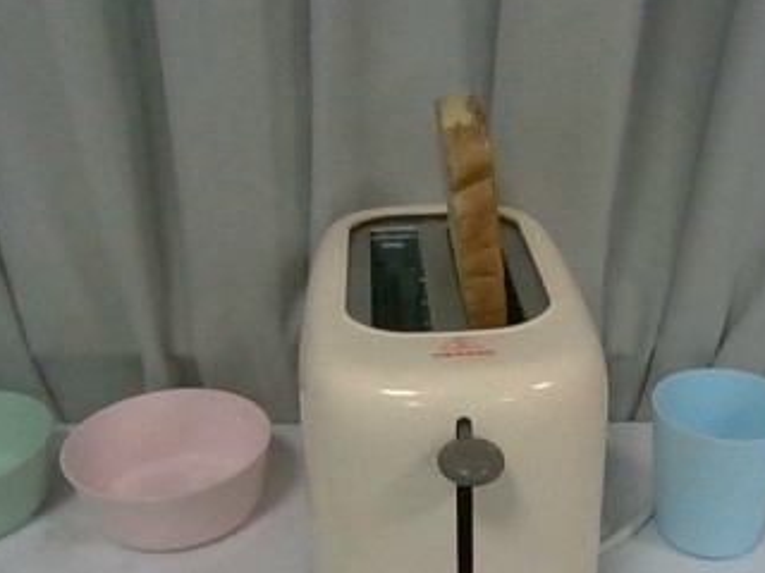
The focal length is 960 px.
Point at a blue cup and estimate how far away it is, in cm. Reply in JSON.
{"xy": [720, 521], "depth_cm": 48.0}
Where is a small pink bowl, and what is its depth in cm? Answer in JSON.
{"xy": [166, 466], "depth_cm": 57.2}
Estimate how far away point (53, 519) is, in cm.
53.8
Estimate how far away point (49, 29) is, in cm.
45.3
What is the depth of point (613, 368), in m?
0.580
